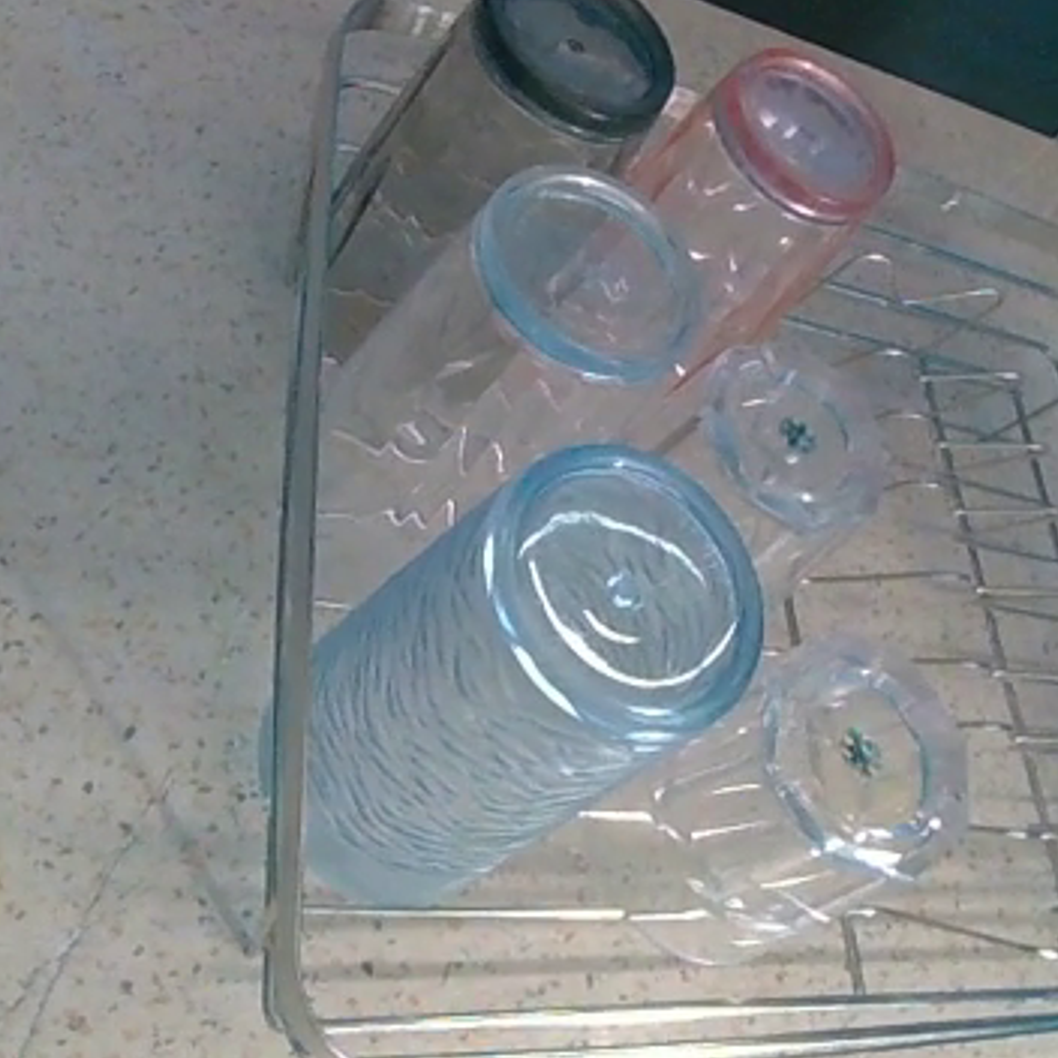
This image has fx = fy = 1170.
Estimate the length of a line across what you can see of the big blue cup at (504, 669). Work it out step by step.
Physical span ≈ 6.6 cm
Endpoints: (424, 549), (594, 804)
Span in pixels = √((594 − 424)² + (804 − 549)²) = 306 px
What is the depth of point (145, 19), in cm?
47.7
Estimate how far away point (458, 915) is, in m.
0.353
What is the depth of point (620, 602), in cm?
23.8
